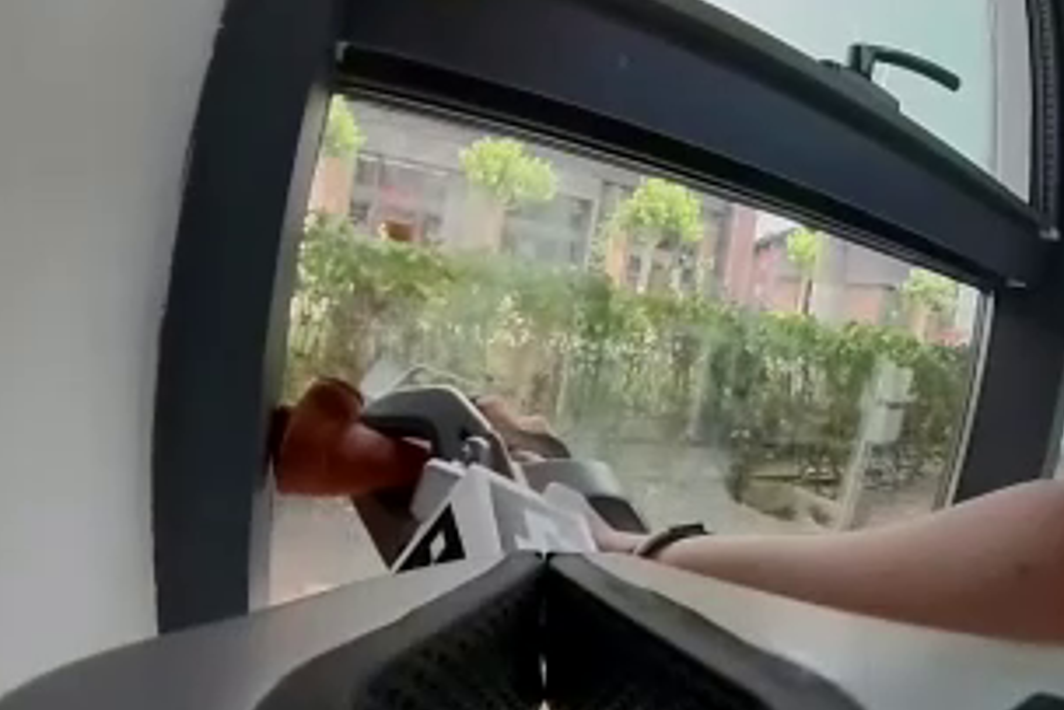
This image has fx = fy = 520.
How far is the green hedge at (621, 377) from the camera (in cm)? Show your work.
True span ≈ 12.9 cm
Edge pixels: (611, 439), (637, 294)
Span in the image = √((637 − 611)² + (439 − 294)²) = 147 px
Distance from the camera = focal length × true span ÷ span in the image = 520 × 12.9 ÷ 147 = 45.6 cm
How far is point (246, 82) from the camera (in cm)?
18.3
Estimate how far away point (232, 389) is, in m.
0.19
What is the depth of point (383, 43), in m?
0.24
